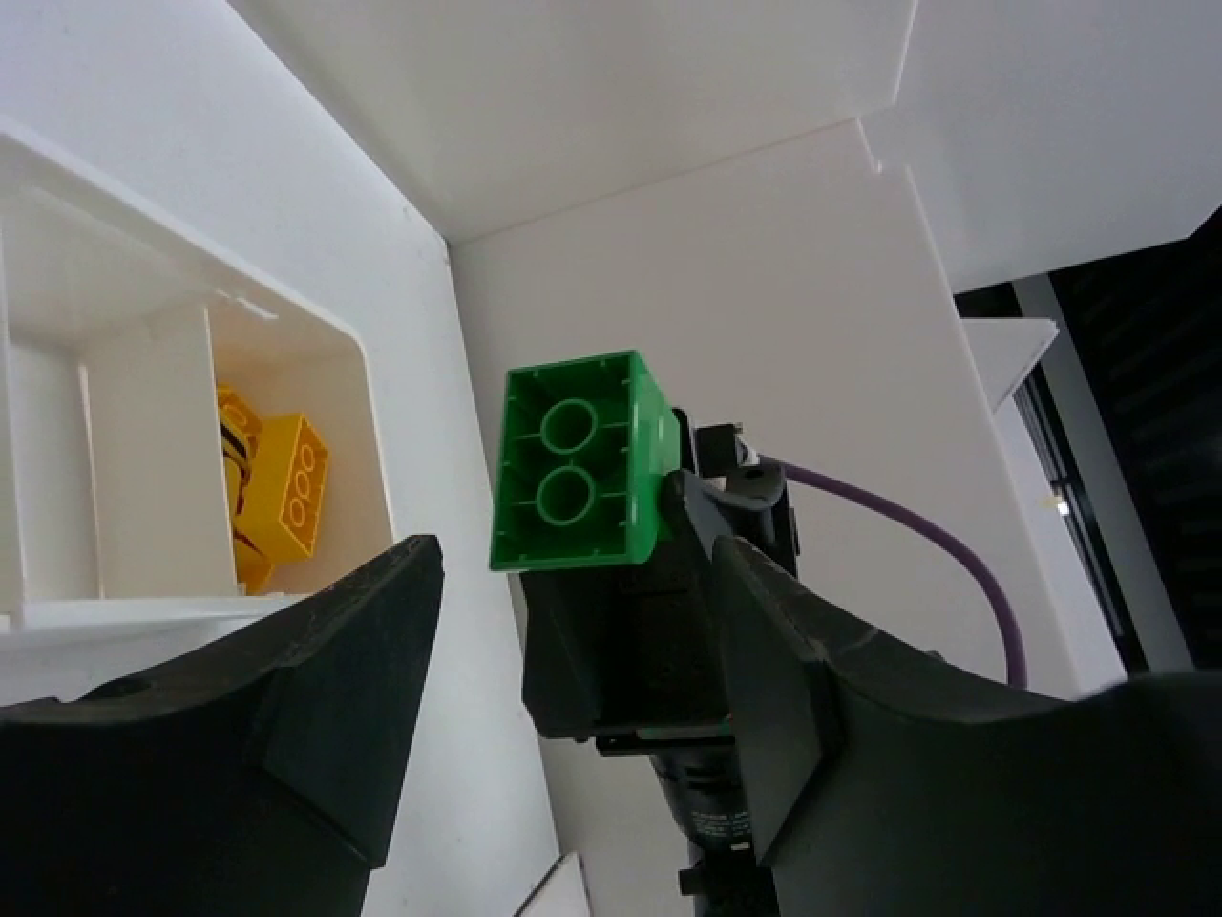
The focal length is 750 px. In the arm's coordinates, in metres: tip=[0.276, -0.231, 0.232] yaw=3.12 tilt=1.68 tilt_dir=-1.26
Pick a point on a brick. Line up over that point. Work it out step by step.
Brick: pixel (571, 461)
Going straight down, the gripper lands at: (585, 550)
Error right in the image ≈ -0.009 m
Error up in the image ≈ 0.020 m
Image right, in the arm's axes = (cos(yaw), sin(yaw)) = (cos(3.12), sin(3.12)) = (-1.000, 0.022)
Image up, in the arm's axes = (-sin(yaw), cos(yaw)) = (-0.022, -1.000)
Move = error right × image right + error up × image up = -0.009 × (-1.000, 0.022) + 0.020 × (-0.022, -1.000) = (0.009, -0.020) m
Target = tip + move = (0.276, -0.231) + (0.009, -0.020) = (0.285, -0.251) m
Length of the move = √(0.009² + (-0.020)²) = 0.022 m
Already lined up (within 0.02 m)? 0.022 ≥ 0.02, so no
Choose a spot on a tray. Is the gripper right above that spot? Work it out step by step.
Tray: pixel (146, 447)
Going straight down, the gripper lands at: (585, 550)
Error right in the image ≈ -0.004 m
Error up in the image ≈ 0.145 m
Image right, in the arm's axes = (cos(yaw), sin(yaw)) = (cos(3.12), sin(3.12)) = (-1.000, 0.022)
Image up, in the arm's axes = (-sin(yaw), cos(yaw)) = (-0.022, -1.000)
Move = error right × image right + error up × image up = -0.004 × (-1.000, 0.022) + 0.145 × (-0.022, -1.000) = (0.001, -0.145) m
Target = tip + move = (0.276, -0.231) + (0.001, -0.145) = (0.277, -0.376) m
Length of the move = √(0.001² + (-0.145)²) = 0.145 m
Lined up (within 0.02 m)? 0.145 ≥ 0.02, so no
